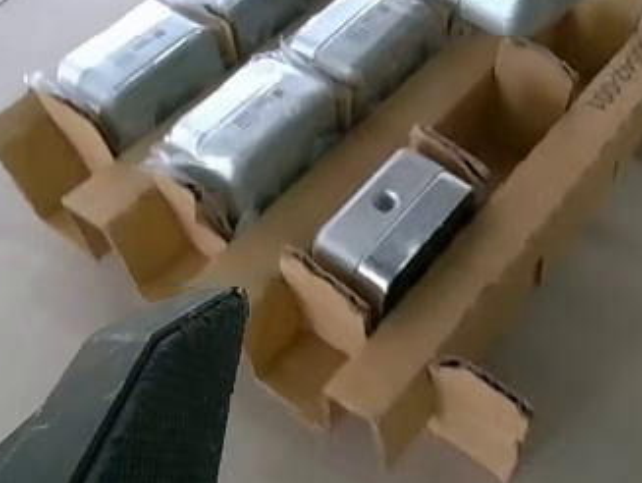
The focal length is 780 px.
Please tell me the depth of the cardboard divider tray at (597, 160) as seen from the camera. Answer in cm. -> 20.5 centimeters.
what depth is pixel (544, 214) at
Answer in cm. -> 19.4 centimeters.
which is deeper pixel (287, 6) or pixel (346, 185) -> Pixel (287, 6).
How much distance separates the camera from pixel (307, 44)? Answer in cm. -> 21.9 centimeters.
How far does the camera sit from pixel (0, 132)? Answer in cm. -> 22.8 centimeters.
More than 40 centimeters between the camera and pixel (328, 440)? -> Nope.
Looking at this photo, what's the depth of pixel (258, 138)? Answer in cm. -> 19.8 centimeters.
